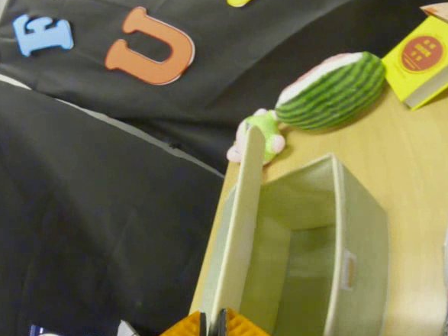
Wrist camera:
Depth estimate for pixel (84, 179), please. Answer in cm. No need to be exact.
103

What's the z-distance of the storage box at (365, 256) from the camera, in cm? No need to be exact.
22

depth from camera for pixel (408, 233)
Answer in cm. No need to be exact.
28

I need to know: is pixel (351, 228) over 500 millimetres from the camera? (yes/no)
No

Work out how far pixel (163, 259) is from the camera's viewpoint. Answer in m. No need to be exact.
1.07

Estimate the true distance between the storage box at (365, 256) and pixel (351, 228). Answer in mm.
47

